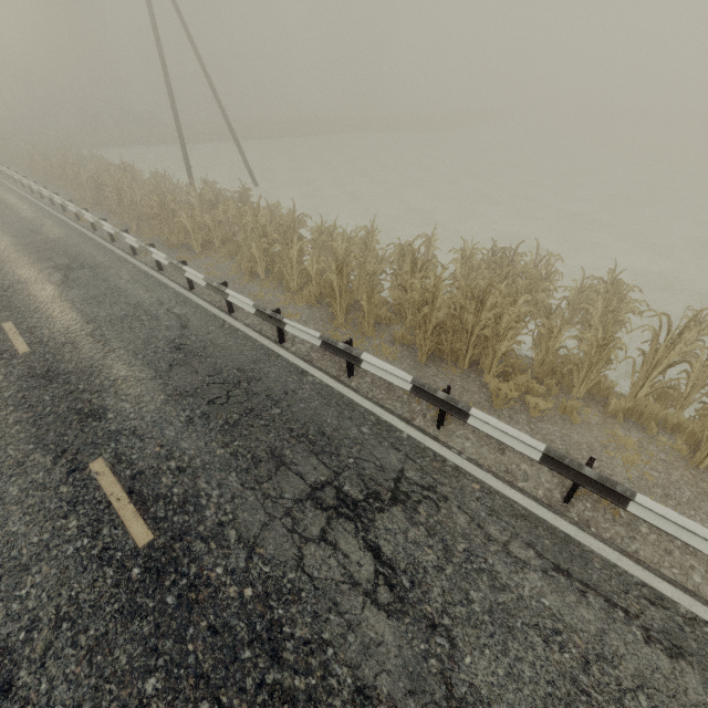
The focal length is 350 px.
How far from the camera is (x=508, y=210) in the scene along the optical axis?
1884cm

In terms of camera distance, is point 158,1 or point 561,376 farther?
point 158,1

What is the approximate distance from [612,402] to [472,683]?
4813 millimetres

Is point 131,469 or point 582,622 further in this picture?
point 131,469

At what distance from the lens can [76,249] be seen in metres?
12.3

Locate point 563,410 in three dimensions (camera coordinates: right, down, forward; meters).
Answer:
(3.68, 1.00, 6.21)

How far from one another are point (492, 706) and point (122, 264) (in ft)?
43.4

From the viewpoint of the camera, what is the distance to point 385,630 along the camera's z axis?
3.58 m

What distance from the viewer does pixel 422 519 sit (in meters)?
4.54

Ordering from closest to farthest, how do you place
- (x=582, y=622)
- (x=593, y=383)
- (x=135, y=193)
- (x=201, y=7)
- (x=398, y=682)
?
(x=398, y=682)
(x=582, y=622)
(x=593, y=383)
(x=135, y=193)
(x=201, y=7)

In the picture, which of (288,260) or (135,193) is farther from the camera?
(135,193)

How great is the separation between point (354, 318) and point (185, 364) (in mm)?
4014

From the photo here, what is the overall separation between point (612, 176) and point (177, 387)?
31.9 meters

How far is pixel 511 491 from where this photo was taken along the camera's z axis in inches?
193

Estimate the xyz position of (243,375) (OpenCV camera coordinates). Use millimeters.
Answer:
(-2126, 417, 6836)

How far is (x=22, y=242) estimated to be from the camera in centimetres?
1273

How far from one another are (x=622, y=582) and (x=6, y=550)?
719cm

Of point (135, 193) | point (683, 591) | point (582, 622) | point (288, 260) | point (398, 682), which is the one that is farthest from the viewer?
point (135, 193)

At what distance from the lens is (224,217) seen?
1313 centimetres

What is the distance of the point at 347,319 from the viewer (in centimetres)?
861

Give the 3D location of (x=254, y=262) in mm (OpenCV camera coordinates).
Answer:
(-3033, -2796, 10844)
